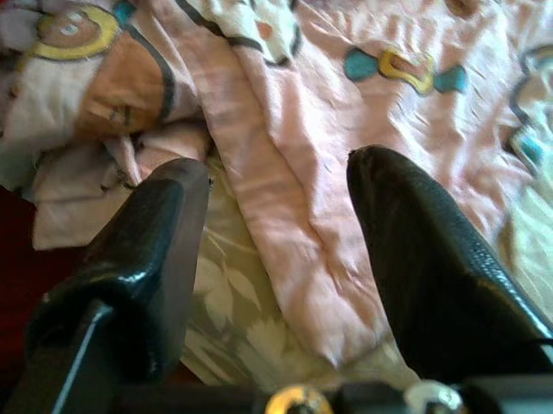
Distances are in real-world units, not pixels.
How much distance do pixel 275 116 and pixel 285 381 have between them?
0.221 m

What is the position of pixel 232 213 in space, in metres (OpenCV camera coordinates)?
(-0.035, 0.009, 0.305)

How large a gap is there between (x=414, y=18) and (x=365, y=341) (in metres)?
0.426

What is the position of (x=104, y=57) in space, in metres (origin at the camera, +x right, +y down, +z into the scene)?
(-0.142, -0.124, 0.293)

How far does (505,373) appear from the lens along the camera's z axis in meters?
0.060

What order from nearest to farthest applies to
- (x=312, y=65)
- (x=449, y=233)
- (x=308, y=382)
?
1. (x=449, y=233)
2. (x=308, y=382)
3. (x=312, y=65)

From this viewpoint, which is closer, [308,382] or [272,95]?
[308,382]

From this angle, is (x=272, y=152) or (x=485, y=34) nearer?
(x=272, y=152)

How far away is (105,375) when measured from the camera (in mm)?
61

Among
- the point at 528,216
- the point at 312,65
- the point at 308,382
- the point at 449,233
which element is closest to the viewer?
the point at 449,233

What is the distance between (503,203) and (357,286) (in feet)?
0.532

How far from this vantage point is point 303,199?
0.287m

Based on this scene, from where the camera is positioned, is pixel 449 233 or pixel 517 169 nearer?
pixel 449 233

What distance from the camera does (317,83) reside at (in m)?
0.358

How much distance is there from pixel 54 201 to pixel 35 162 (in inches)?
1.63

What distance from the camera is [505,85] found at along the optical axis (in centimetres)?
38.1

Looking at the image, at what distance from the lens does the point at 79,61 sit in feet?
0.935

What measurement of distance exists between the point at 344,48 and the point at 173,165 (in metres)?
0.374

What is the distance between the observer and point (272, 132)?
30.5 centimetres

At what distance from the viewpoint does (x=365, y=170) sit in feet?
0.296

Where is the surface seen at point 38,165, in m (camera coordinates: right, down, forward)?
(-0.214, -0.035, 0.316)

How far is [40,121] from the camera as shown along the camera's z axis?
10.83 inches

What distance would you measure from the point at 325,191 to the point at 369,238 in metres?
0.200
